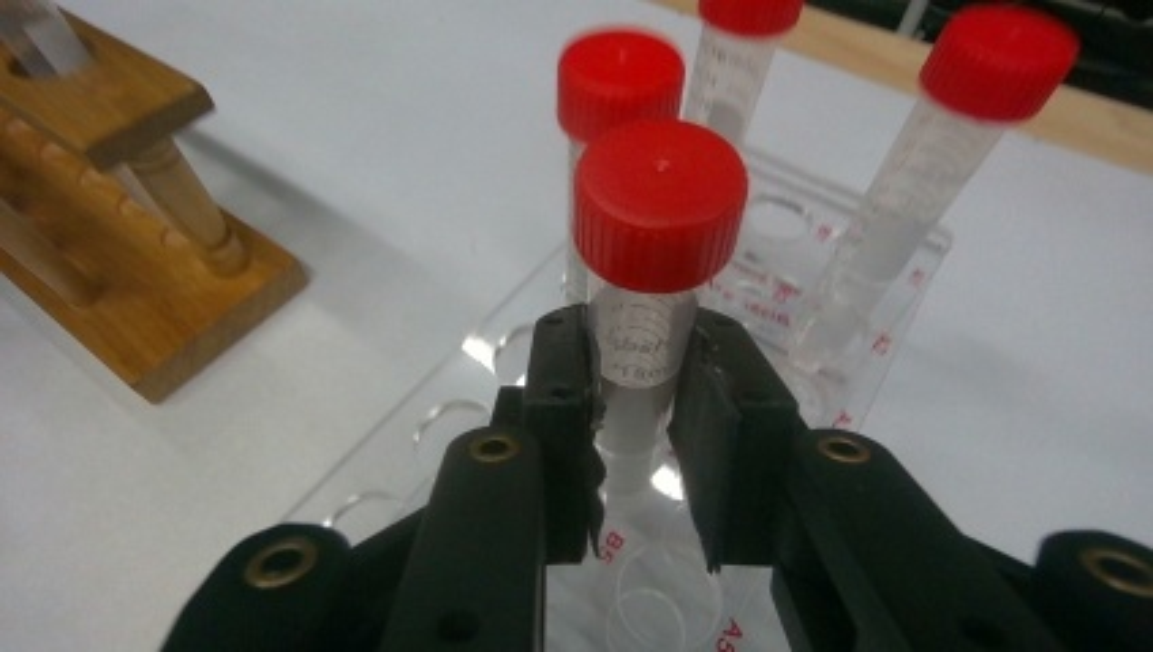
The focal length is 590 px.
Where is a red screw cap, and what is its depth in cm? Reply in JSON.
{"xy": [621, 66], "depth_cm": 9.2}
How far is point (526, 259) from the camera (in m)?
0.239
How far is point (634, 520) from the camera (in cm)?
8.8
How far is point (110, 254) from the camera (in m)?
0.219
